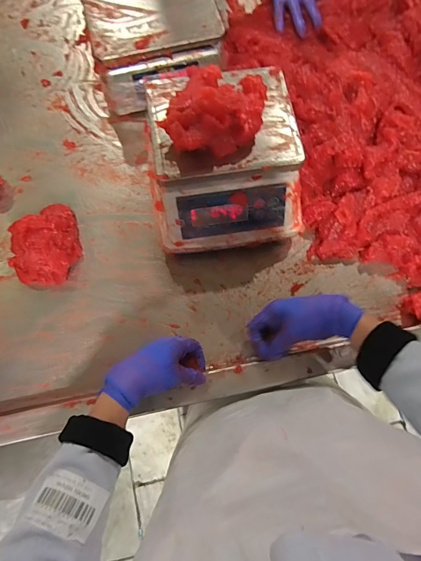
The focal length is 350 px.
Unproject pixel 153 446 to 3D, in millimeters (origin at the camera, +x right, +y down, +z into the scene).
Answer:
(-206, 596, 1267)

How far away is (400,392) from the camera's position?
0.39 metres

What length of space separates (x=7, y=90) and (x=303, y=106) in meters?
0.57

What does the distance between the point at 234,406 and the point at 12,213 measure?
1.653 feet

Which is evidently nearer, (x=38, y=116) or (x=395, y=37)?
(x=395, y=37)

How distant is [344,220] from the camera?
0.57m

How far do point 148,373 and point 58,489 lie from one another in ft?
0.47

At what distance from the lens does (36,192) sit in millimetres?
641

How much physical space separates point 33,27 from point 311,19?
56.2cm

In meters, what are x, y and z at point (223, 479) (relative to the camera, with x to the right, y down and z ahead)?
(0.010, 0.141, 0.250)

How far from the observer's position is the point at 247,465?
0.852 ft

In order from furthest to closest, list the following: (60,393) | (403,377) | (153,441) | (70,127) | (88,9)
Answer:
(153,441)
(70,127)
(88,9)
(60,393)
(403,377)

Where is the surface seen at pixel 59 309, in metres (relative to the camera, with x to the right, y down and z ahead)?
(-0.242, 0.047, 0.565)

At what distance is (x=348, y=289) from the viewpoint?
23.21 inches

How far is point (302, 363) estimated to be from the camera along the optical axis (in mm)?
514

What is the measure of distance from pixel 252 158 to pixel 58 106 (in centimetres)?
44.4

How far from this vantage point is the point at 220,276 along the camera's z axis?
0.60m

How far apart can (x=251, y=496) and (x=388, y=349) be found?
0.963 feet

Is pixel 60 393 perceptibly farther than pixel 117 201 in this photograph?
No

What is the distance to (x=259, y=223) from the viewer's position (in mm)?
557

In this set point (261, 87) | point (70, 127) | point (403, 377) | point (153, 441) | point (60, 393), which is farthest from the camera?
point (153, 441)

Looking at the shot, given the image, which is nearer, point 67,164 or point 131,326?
point 131,326

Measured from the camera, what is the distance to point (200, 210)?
52.9cm
